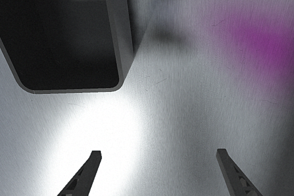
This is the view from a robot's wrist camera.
The bin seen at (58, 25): still ahead of the fingertips after they advance 20 centimeters in the direction they face?
[A] Yes
[B] No
[B] No
What is the lateral distance, with direction, from the gripper tips to the bin?
[A] 11.2 centimeters to the left
[B] 11.2 centimeters to the right
[A] 11.2 centimeters to the left
Using the camera on my hand, how far up or down is the bin from where I point?
[A] 7.7 centimeters down
[B] 7.7 centimeters up
[B] 7.7 centimeters up
